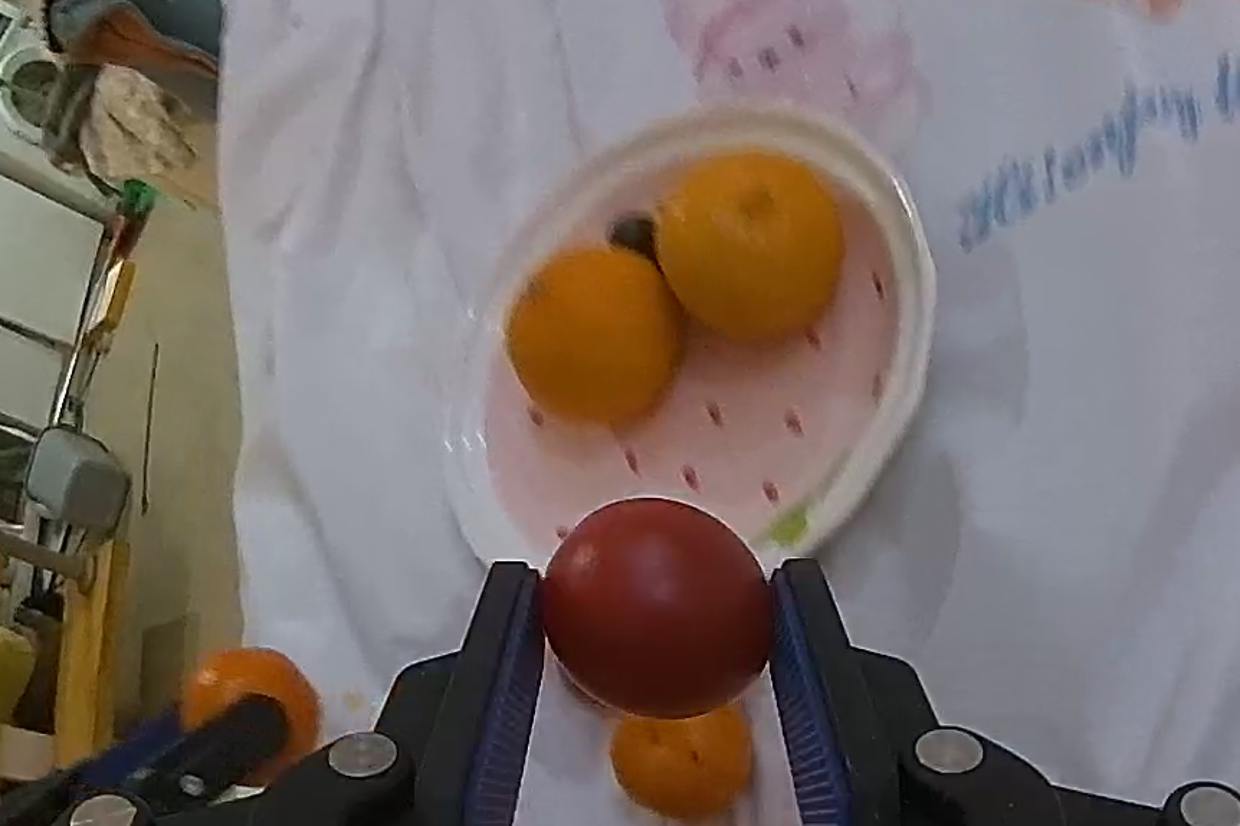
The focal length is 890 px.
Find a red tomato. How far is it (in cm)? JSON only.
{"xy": [655, 597], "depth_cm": 11.2}
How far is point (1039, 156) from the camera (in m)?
0.264
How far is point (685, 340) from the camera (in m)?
0.332
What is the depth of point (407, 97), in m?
0.481
